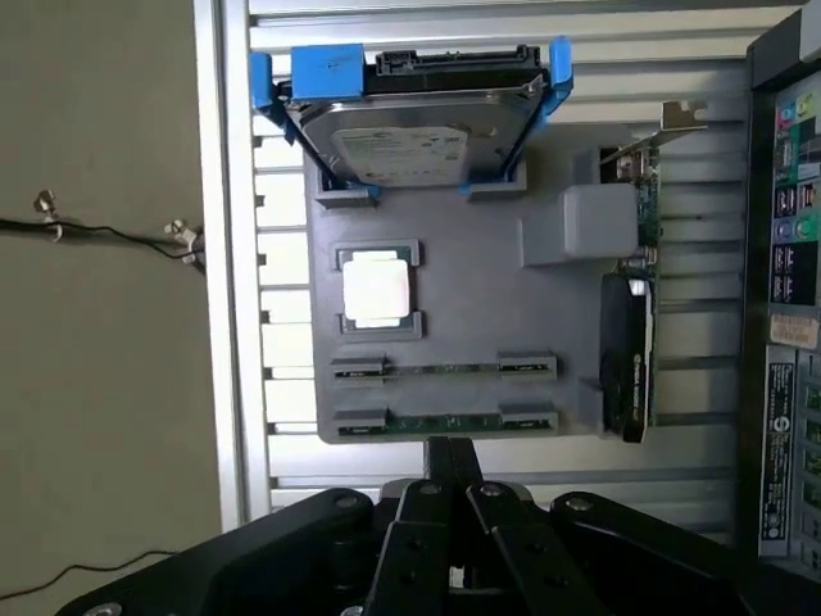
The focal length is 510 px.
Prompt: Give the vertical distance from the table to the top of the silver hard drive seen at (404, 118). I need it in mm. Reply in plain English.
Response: Measured up from the table, the highest point of the silver hard drive seen at (404, 118) is at 167 mm.

